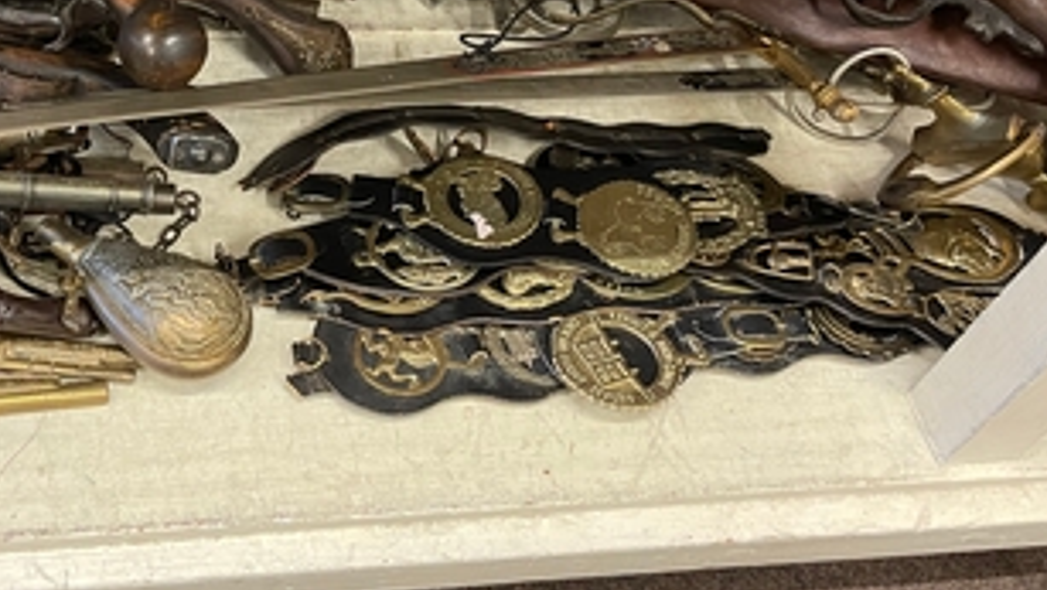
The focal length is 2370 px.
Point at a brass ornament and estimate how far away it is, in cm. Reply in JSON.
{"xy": [618, 356], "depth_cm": 149.0}
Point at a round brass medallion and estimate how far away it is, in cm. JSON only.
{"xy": [636, 230], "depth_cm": 152.7}
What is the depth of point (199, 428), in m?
1.461
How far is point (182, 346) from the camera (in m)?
1.408
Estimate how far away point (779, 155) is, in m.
1.613
